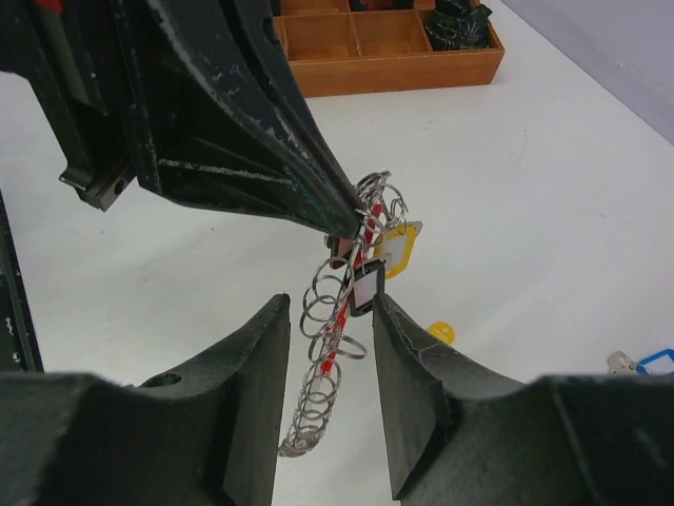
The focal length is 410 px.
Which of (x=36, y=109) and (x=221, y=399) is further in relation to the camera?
(x=36, y=109)

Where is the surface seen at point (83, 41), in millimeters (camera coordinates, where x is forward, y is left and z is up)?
(97, 60, 51)

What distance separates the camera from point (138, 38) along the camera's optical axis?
0.346 feet

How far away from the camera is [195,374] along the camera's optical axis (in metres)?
0.08

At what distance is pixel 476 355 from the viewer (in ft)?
1.18

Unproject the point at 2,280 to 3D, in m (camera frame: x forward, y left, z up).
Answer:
(0.375, 0.308, -0.024)

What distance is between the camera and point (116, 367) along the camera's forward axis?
0.34 meters

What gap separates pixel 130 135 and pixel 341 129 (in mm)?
366

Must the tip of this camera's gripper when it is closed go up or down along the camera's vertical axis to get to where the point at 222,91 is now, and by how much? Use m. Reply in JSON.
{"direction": "up", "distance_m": 0.063}

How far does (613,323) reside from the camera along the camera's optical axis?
37.8 centimetres

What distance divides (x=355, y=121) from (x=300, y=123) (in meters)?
0.36

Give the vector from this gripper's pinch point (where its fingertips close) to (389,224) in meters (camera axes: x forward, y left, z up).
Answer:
(0.034, -0.025, 0.030)

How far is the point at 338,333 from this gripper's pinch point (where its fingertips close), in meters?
0.05

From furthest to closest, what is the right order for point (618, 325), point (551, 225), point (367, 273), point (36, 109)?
1. point (36, 109)
2. point (551, 225)
3. point (618, 325)
4. point (367, 273)

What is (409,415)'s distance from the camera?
3.19 inches

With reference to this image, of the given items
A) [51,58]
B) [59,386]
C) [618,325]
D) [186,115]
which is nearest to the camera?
[59,386]

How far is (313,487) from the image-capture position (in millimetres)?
308

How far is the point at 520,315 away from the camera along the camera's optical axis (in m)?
0.38

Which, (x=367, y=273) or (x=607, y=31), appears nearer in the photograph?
(x=367, y=273)

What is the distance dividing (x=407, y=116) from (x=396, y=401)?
1.468 ft

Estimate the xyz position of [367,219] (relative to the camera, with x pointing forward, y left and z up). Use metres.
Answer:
(0.170, -0.012, 0.014)

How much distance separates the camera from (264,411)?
0.311 ft

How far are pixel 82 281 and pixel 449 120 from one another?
43.0 cm

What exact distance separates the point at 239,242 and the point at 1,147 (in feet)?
0.98

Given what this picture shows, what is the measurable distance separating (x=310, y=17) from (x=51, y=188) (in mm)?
352

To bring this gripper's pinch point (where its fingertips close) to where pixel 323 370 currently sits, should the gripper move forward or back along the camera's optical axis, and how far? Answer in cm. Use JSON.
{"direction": "forward", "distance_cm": 5.4}

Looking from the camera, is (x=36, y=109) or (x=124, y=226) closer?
(x=124, y=226)
